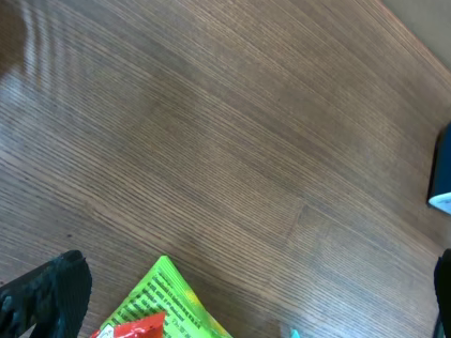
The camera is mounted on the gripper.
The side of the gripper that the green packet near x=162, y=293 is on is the left.
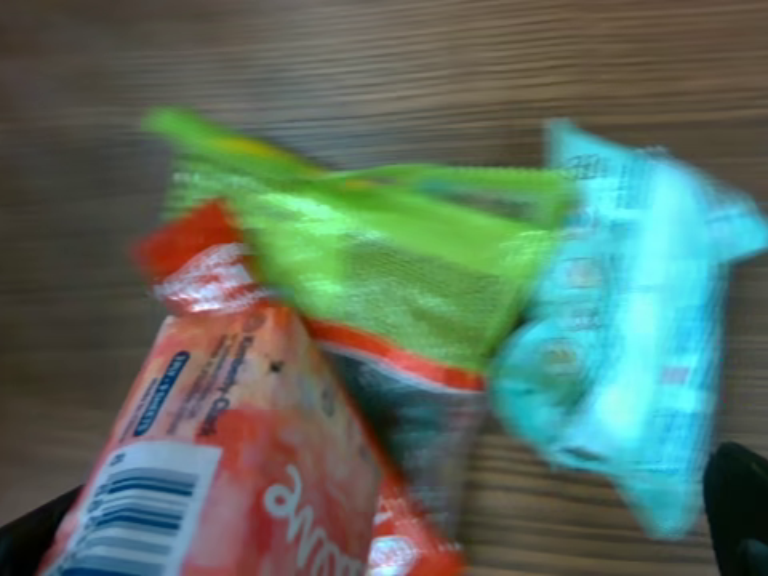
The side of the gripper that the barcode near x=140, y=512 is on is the left.
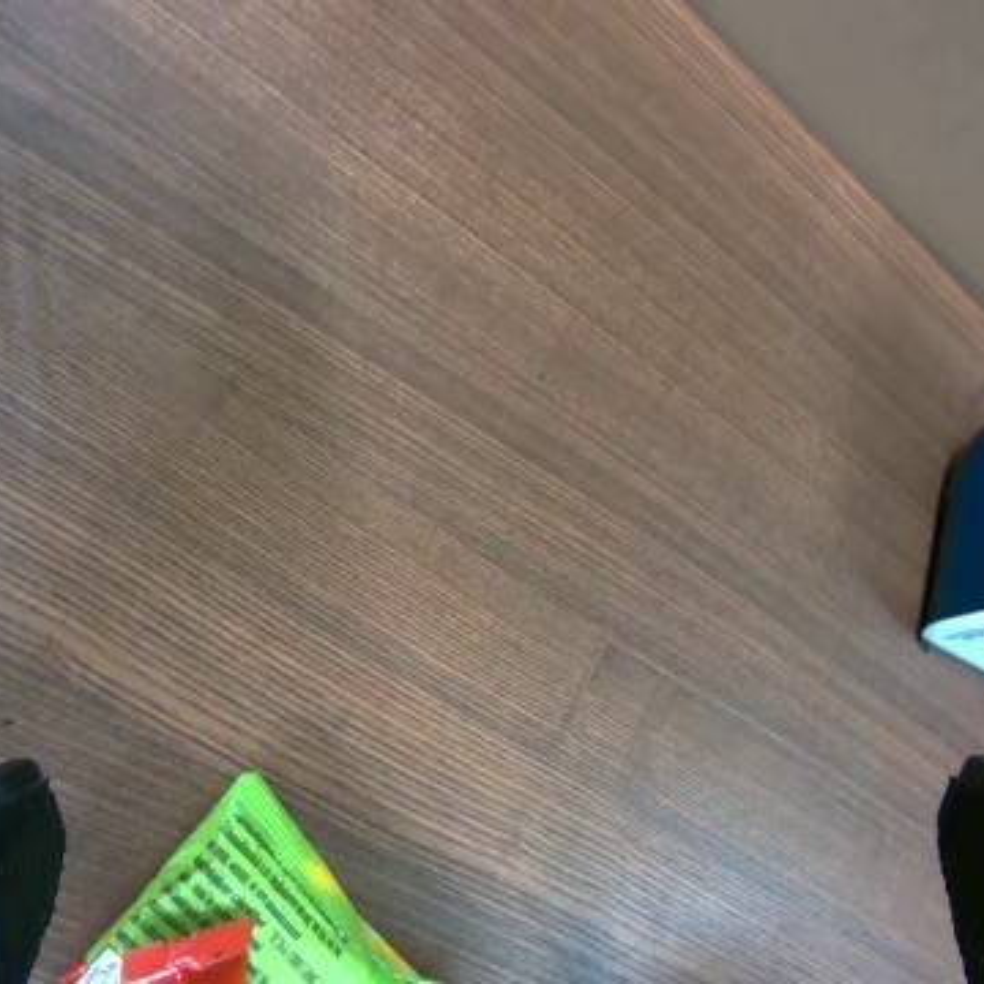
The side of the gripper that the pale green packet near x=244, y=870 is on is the left.
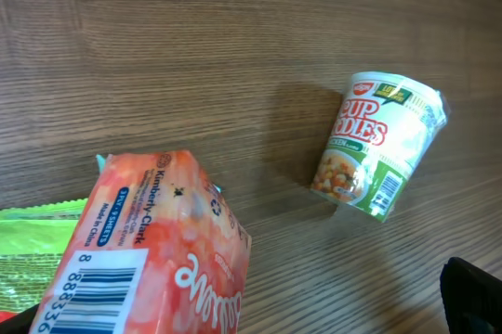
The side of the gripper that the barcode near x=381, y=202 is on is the right.
